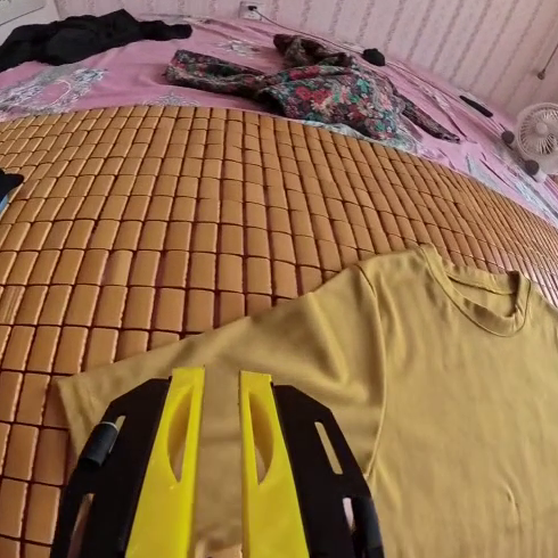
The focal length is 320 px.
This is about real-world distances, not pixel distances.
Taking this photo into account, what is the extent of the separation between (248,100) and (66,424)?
0.559 meters

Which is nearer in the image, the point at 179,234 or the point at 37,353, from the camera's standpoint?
the point at 37,353

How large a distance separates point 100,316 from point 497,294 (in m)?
0.466

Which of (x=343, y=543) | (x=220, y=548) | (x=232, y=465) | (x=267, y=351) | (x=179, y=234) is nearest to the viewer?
(x=343, y=543)

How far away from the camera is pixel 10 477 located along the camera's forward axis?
0.137m

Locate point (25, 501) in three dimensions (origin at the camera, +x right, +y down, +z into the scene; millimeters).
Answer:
(-166, 137, 130)

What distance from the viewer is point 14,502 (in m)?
0.126

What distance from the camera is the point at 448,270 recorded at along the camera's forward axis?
38.1cm

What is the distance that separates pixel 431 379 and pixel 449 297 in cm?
11.3

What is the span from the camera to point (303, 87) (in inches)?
20.09

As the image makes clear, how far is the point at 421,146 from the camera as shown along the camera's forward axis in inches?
24.32

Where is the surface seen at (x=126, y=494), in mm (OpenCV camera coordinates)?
(-35, 49, 57)

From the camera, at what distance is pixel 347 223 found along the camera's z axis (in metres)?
0.378

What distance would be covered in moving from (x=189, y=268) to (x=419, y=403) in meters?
0.234

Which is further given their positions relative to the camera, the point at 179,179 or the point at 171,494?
the point at 179,179

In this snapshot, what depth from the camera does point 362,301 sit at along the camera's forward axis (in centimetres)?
29.8

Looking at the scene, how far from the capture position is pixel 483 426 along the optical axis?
0.261 meters

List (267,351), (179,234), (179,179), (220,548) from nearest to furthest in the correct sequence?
(220,548) < (267,351) < (179,234) < (179,179)

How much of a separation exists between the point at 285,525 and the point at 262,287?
0.230 meters

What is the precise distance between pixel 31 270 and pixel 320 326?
267mm

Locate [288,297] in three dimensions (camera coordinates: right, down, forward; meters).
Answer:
(0.009, 0.016, 0.283)

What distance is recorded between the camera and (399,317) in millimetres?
309

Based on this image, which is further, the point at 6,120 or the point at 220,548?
the point at 6,120
